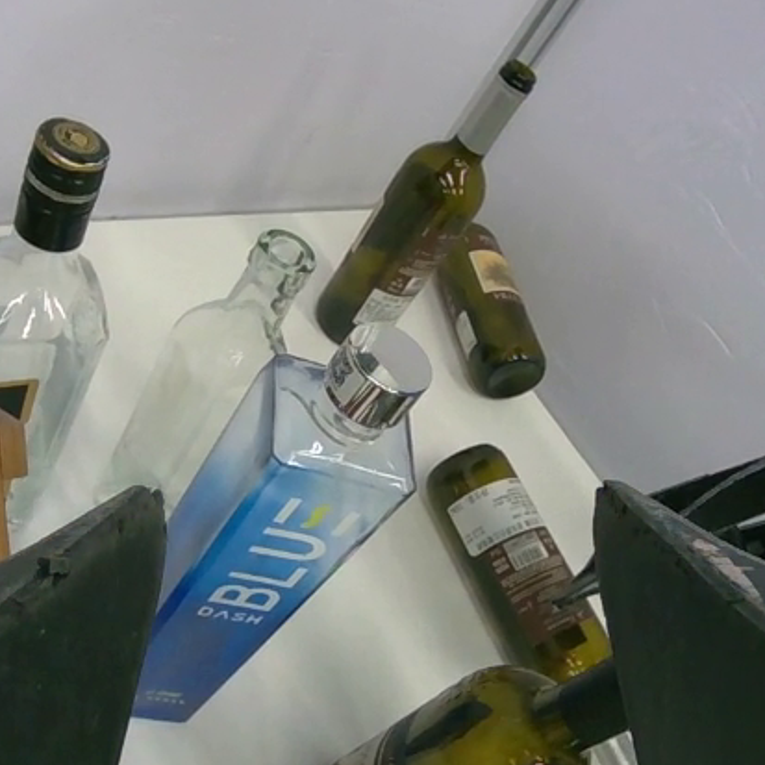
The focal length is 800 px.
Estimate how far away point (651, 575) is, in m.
0.115
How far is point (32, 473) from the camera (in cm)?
45.1
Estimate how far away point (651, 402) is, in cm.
85.1
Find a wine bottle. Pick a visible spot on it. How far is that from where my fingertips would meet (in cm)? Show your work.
Where the fingertips would meet: pixel (376, 503), depth ≈ 14.9 cm
Wine bottle: pixel (480, 297), depth ≈ 81.7 cm
Forward = object depth − fingertip depth = 81.7 − 14.9 = 66.8 cm
Right of the fingertips ≈ 9.7 cm
Down from the fingertips ≈ -12.6 cm
Total distance = √(forward² + right² + down²) = √(66.8² + 9.7² + (-12.6)²) = 68.7 cm
